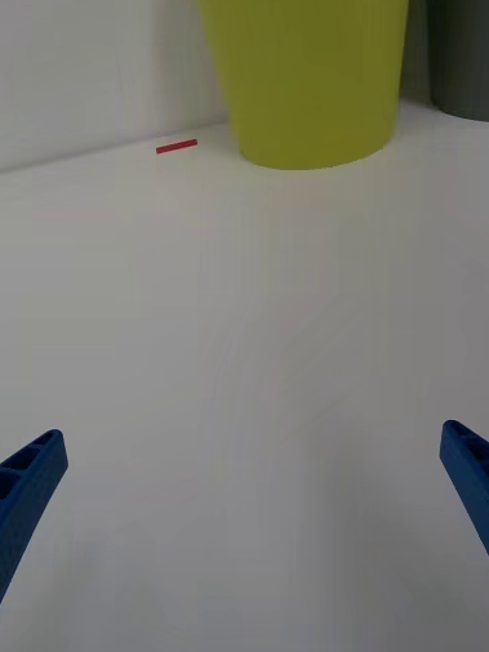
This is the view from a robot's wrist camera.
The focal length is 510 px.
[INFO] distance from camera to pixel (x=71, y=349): 32.7 cm.
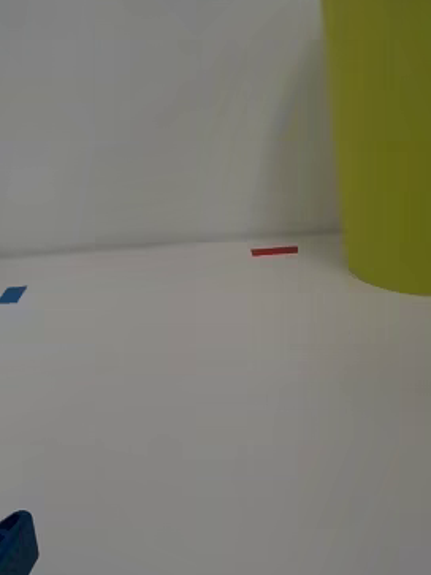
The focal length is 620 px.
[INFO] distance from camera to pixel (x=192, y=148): 62.3 cm.
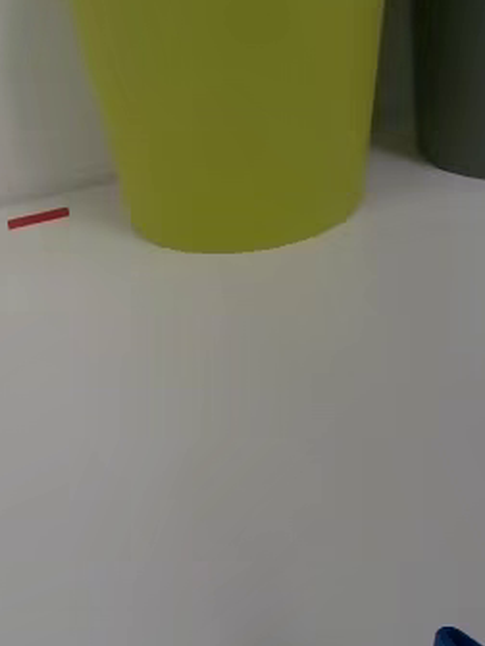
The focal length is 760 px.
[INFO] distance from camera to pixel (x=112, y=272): 47.7 cm.
